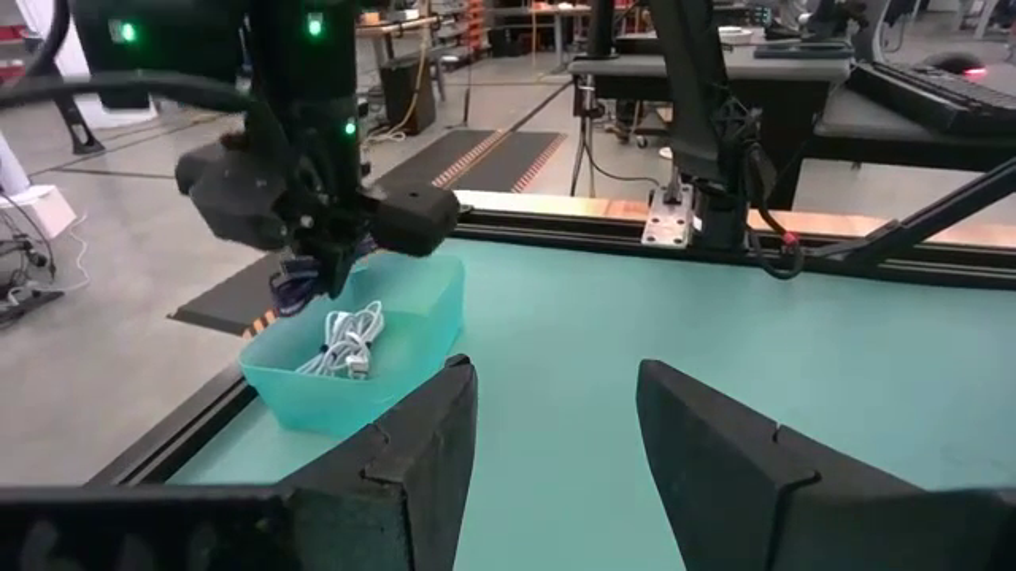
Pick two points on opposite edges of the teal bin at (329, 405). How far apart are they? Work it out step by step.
Real size ≈ 19.5 cm
Edges: (269, 409), (463, 273)
Size in the image = sqrt((463 - 269)^2 + (409 - 273)^2) = 237 px
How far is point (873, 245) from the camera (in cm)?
51.4
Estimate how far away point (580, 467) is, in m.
0.351
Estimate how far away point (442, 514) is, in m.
0.076
